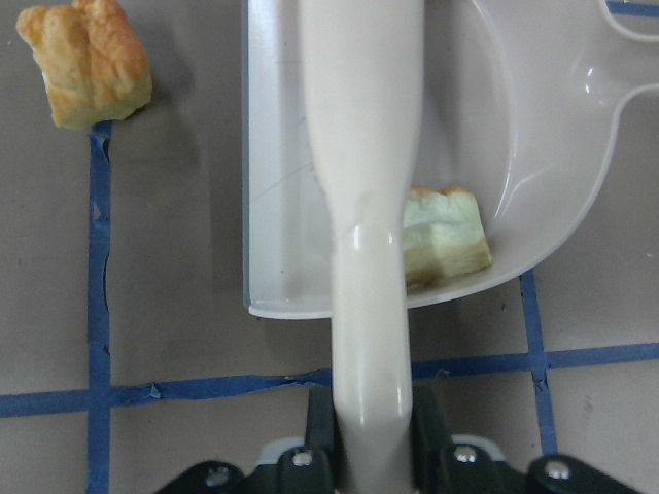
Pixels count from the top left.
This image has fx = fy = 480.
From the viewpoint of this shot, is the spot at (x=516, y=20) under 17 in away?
yes

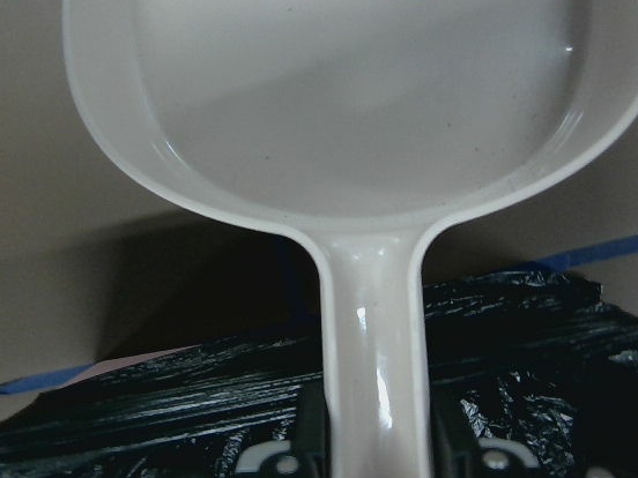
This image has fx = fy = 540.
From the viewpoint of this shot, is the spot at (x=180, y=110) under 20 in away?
yes

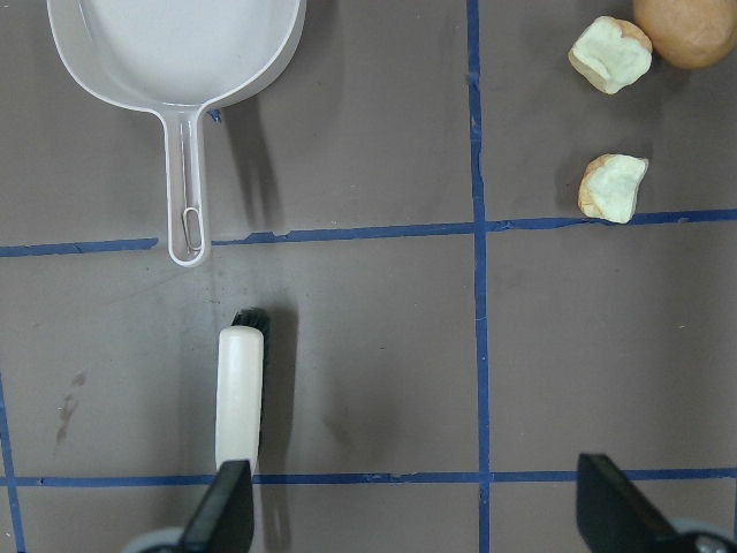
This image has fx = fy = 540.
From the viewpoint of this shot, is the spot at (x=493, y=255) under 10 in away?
no

